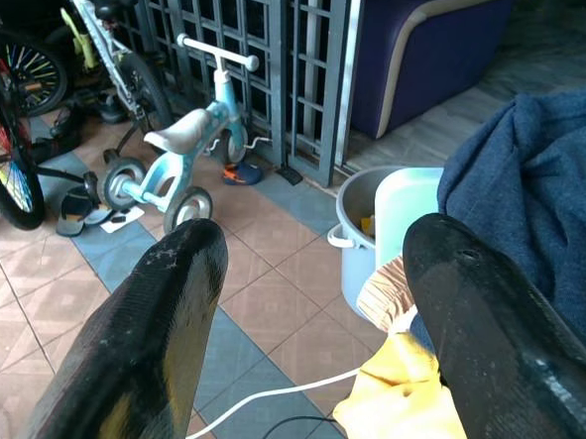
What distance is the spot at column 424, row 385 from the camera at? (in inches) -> 8.3 in.
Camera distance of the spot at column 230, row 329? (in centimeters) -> 95.8 cm.
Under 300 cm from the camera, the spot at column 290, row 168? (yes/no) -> Yes.
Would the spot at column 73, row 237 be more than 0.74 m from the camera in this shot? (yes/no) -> Yes.
